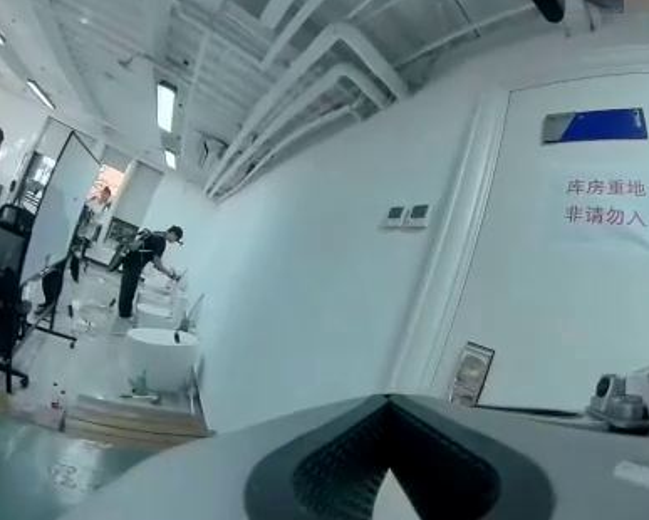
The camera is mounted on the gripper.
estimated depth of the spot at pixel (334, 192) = 142cm
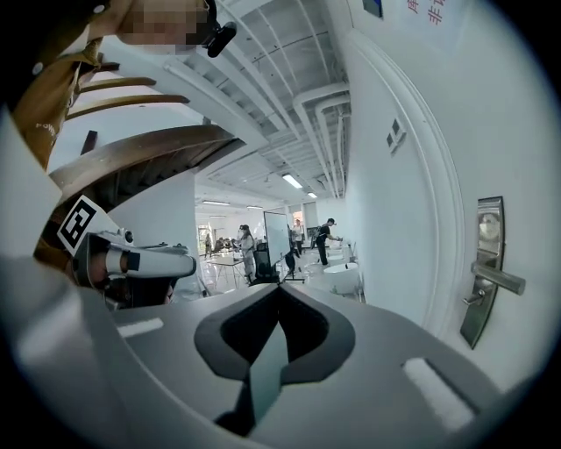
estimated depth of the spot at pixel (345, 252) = 317cm
